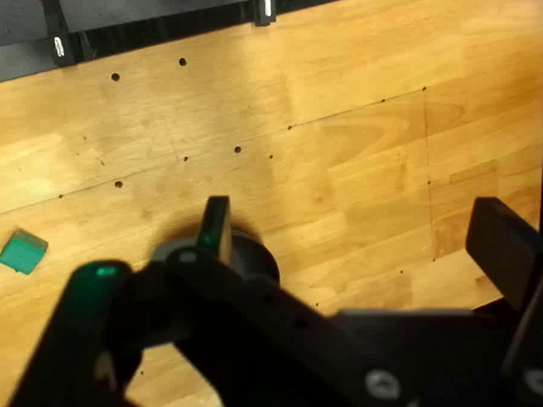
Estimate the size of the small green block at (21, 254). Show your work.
Real size ≈ 4.8 cm
Opposite edges: (13, 269), (32, 235)
Size in pixels = √((32 - 13)² + (269 - 235)²) = 39 px
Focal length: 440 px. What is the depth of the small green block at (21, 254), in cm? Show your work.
Distance = focal length · real size / size in pixels = 440 · 4.8 / 39 = 54.2 cm
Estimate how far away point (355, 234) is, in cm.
68.8
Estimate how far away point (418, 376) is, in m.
0.078
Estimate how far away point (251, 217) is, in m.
0.629
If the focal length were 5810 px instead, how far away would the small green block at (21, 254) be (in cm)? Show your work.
Distance = focal length · real size / size in pixels = 5810 · 4.8 / 39 = 715.1 cm
